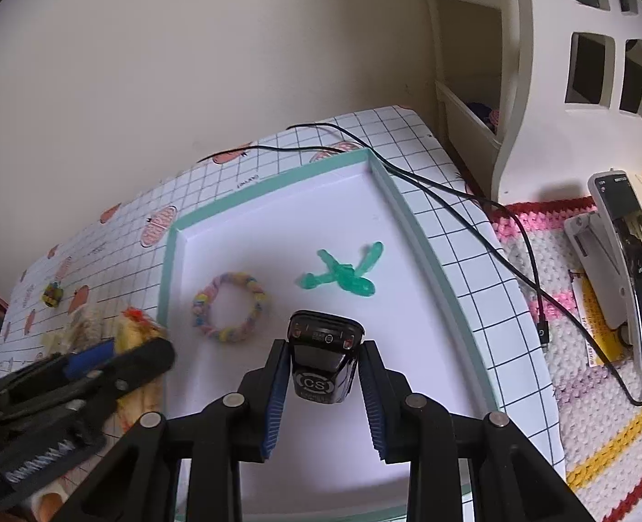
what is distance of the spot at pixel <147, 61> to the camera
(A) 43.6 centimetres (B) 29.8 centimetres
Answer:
(B) 29.8 centimetres
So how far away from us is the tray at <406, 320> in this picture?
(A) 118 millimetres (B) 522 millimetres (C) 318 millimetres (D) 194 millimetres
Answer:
(D) 194 millimetres
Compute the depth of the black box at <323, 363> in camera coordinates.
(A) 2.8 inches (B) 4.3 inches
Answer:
(B) 4.3 inches
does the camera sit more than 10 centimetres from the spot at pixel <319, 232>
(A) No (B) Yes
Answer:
(B) Yes
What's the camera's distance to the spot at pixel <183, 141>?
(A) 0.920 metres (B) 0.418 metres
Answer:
(B) 0.418 metres
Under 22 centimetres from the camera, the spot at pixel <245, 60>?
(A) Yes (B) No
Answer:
(B) No
